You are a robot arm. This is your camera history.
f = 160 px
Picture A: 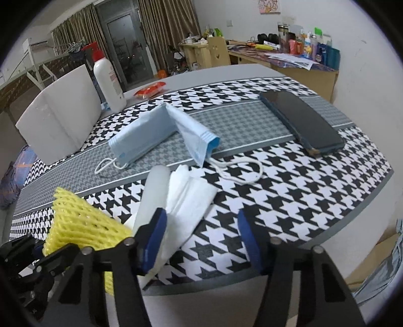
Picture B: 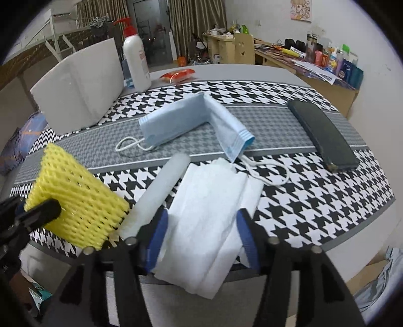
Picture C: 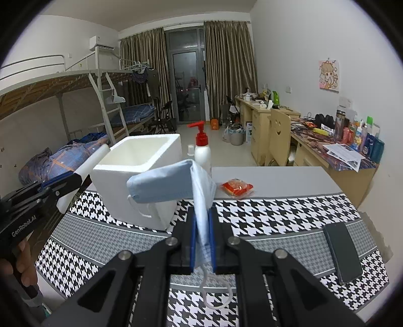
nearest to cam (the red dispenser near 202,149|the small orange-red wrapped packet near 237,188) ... the red dispenser
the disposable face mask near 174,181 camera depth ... 152 mm
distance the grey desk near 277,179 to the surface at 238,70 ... 3535 mm
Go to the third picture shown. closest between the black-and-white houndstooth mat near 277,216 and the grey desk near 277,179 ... the black-and-white houndstooth mat
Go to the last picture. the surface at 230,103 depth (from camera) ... 3005 mm
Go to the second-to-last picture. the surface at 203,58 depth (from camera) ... 2009 mm
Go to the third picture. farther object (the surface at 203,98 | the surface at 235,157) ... the surface at 203,98
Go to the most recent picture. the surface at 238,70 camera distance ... 2980 mm
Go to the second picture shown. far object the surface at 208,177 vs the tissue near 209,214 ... the surface at 208,177
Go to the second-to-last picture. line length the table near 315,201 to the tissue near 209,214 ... 116 mm
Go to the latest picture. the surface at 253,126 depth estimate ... 1952 mm
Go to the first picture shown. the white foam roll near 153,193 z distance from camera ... 137 mm
